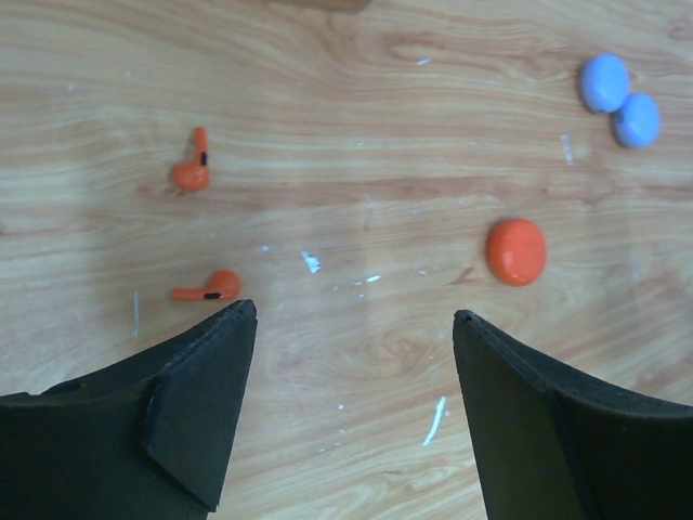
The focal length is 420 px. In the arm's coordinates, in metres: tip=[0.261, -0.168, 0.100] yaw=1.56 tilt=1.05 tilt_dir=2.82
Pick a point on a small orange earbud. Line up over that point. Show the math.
Small orange earbud: pixel (222, 286)
Spot straight below the gripper: (272, 310)
Gap right in the image ~ -0.029 m
Gap up in the image ~ 0.011 m
Image right, in the arm's axes = (cos(yaw), sin(yaw)) = (cos(1.56), sin(1.56)) = (0.011, 1.000)
Image up, in the arm's axes = (-sin(yaw), cos(yaw)) = (-1.000, 0.011)
Move = gap right * image right + gap up * image up = -0.029 * (0.011, 1.000) + 0.011 * (-1.000, 0.011) = (-0.011, -0.029) m
Goal = tip + move = (0.261, -0.168) + (-0.011, -0.029) = (0.250, -0.197) m
Length of the move = sqrt((-0.011)**2 + (-0.029)**2) = 0.031 m
Lined up already (within 0.02 m)? 0.031 >= 0.02, so no
